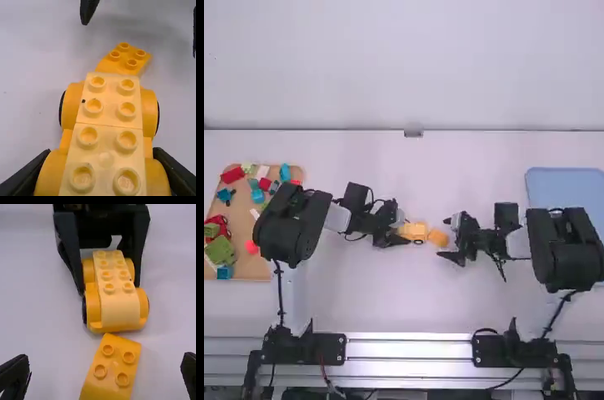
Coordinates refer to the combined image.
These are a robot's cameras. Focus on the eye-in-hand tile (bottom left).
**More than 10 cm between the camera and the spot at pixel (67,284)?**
Yep.

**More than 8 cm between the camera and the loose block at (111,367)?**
Yep.

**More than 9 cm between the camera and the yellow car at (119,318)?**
Yep.

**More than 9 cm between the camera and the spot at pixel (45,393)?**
Yep.

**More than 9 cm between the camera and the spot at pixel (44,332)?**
Yep.

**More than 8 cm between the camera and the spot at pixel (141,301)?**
Yep.

